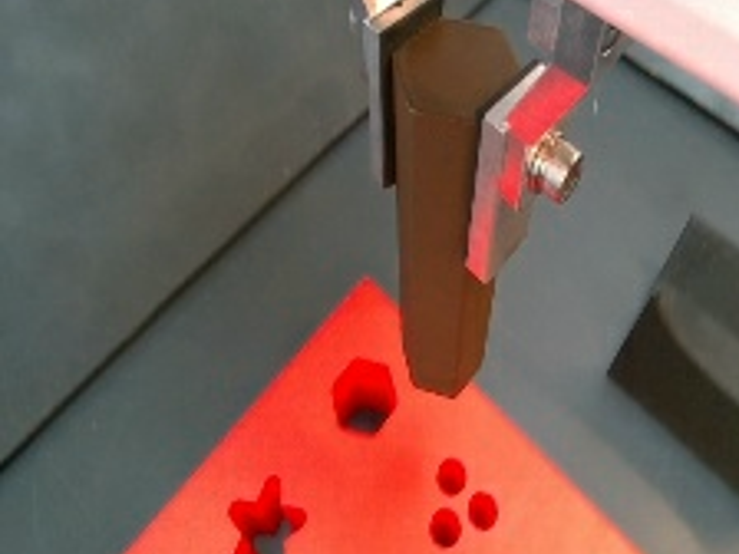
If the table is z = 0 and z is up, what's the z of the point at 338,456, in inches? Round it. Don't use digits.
Two inches
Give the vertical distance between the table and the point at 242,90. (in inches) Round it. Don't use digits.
Two inches
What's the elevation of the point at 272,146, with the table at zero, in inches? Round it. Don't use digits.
One inch
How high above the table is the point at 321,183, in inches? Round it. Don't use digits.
Zero inches
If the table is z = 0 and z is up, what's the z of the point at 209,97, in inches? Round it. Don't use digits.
Two inches
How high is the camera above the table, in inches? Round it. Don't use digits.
Twelve inches
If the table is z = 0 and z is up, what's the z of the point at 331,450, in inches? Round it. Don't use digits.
Two inches
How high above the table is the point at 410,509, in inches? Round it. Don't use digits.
Two inches
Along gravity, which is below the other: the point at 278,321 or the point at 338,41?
The point at 278,321
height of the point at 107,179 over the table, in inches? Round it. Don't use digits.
Two inches
